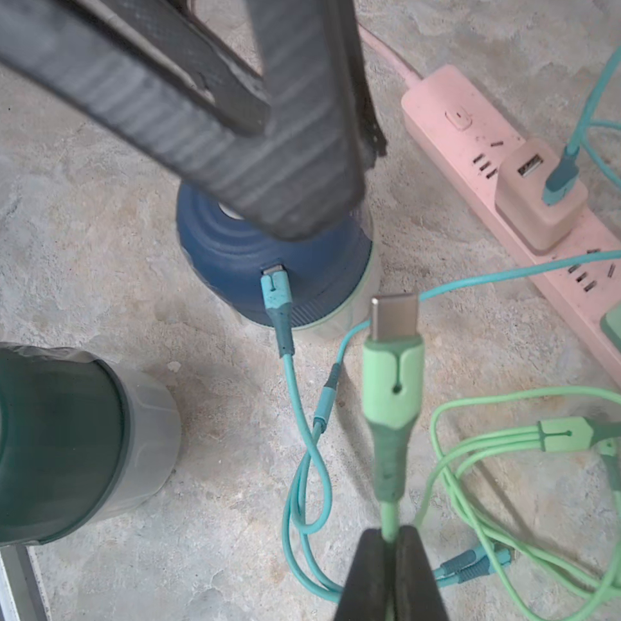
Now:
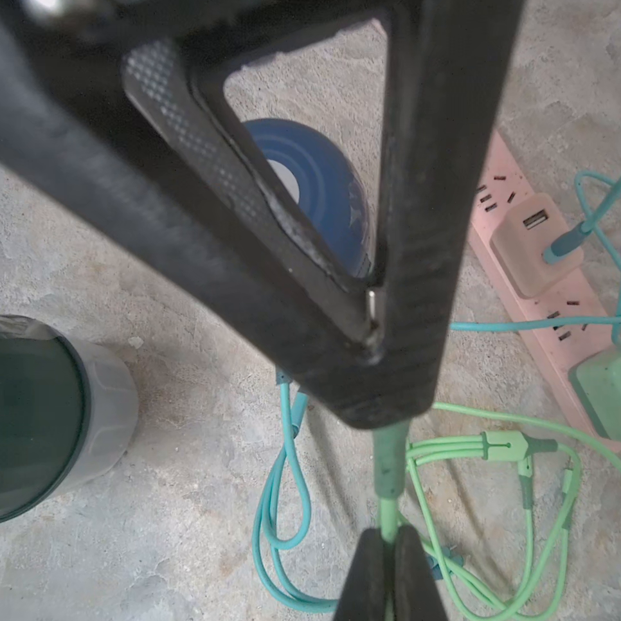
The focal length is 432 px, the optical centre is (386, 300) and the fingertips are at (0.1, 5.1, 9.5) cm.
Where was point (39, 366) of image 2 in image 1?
[78, 383]
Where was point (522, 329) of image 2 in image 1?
[533, 275]
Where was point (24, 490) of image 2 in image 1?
[75, 501]
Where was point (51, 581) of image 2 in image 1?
[118, 603]
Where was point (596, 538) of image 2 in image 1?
out of view
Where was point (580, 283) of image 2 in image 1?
[600, 231]
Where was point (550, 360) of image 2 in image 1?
[579, 315]
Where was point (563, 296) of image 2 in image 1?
[582, 245]
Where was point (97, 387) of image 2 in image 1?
[137, 405]
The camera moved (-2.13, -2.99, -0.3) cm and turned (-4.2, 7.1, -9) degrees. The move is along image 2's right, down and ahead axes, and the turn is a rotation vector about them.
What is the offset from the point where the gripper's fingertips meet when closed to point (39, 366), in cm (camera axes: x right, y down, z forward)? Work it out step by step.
In image 1: (78, 383)
Lens distortion: small
Corrected for the turn = (78, 383) rotated by (4.2, -7.1, 9) degrees = (-16, 299)
Shift in y = 299 - 366 = -67 px
Pixels from centre = 299 - 300 = -1 px
Depth = (focal length * move down - pixels from centre * move ahead) / shift = (432 * (-2.99) - (-1) * (-0.3)) / (-67) = (-1291.68 - 0.3) / (-67) = -1291.98 / (-67) = 19.3 cm
Right of the camera ~ -15.5 cm
Down from the camera ~ 2.7 cm
From the fingertips = (right, down, depth) - fingertips = (-15.5, 2.7, 19.3) - (0.1, 5.1, 9.5) = (-15.6, -2.4, 9.8) cm
If I closed now, would that point be between the fingertips? no
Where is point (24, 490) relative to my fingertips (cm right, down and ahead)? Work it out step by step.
In image 1: (75, 501)
Lens distortion: small
Corrected for the turn = (75, 501) rotated by (4.2, -7.1, 9) degrees = (-33, 424)
Shift in y = 424 - 490 = -66 px
Pixels from centre = 424 - 300 = 124 px
Depth = (focal length * move down - pixels from centre * move ahead) / shift = (432 * (-2.99) - 124 * (-0.3)) / (-66) = (-1291.68 - (-37.2)) / (-66) = -1254.48 / (-66) = 19.0 cm
Right of the camera ~ -15.9 cm
Down from the camera ~ 7.7 cm
From the fingertips = (right, down, depth) - fingertips = (-15.9, 7.7, 19.0) - (0.1, 5.1, 9.5) = (-16.0, 2.6, 9.5) cm
If I closed now, would that point be between the fingertips? no
